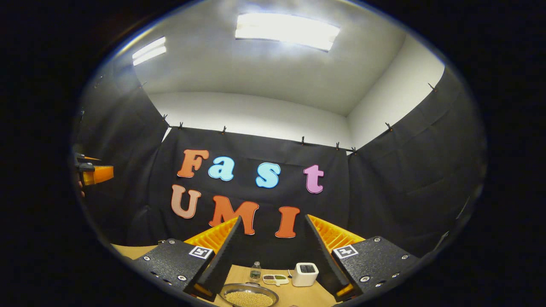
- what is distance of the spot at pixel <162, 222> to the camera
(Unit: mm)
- approx. 834 mm
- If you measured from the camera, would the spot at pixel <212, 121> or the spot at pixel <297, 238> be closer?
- the spot at pixel <297, 238>
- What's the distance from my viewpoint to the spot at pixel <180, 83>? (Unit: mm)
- approx. 1773 mm
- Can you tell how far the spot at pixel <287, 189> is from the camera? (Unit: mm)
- approx. 1009 mm
